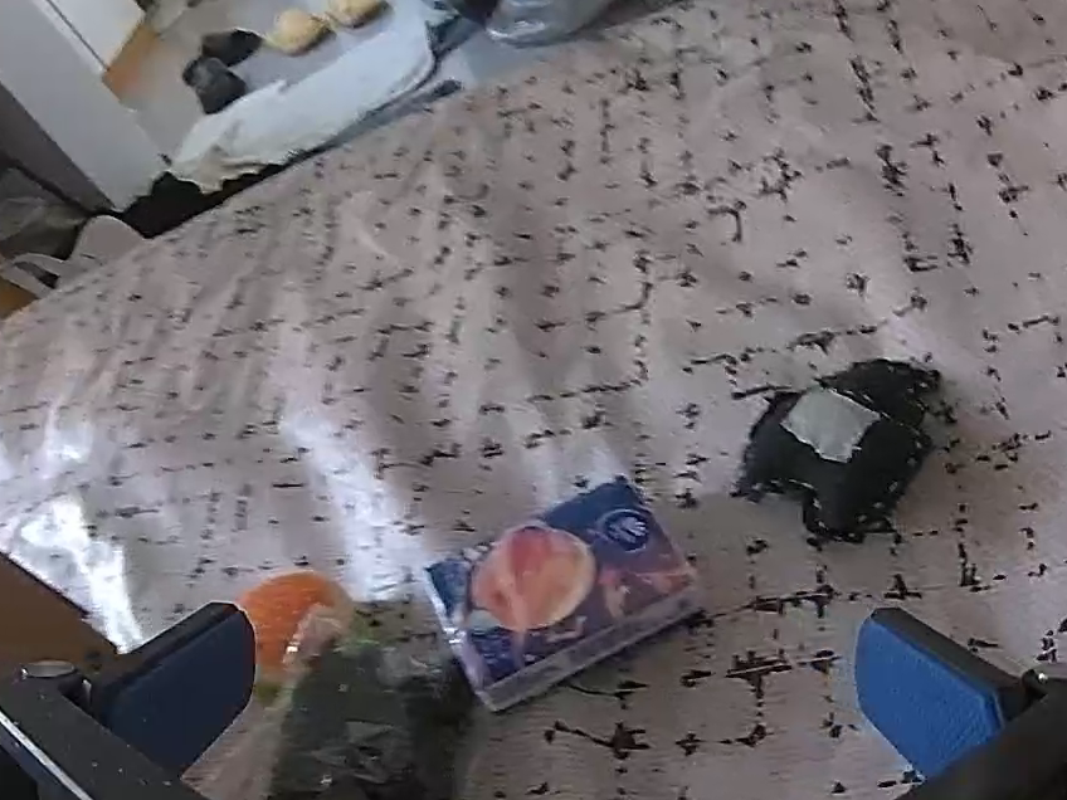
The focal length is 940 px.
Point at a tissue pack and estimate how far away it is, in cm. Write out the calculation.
Position in the image: (564, 590)
Endpoints: (452, 645), (669, 537)
Size in pixels = √((669 - 452)² + (645 - 537)²) = 242 px
Real size ≈ 6.9 cm
Distance = focal length × real size / size in pixels = 940 × 6.9 / 242 = 26.8 cm
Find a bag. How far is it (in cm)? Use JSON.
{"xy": [375, 735], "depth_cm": 24.7}
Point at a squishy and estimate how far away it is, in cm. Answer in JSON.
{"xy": [287, 609], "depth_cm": 30.5}
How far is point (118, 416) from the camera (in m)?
0.485
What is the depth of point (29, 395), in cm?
57.2
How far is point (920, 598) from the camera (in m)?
0.238
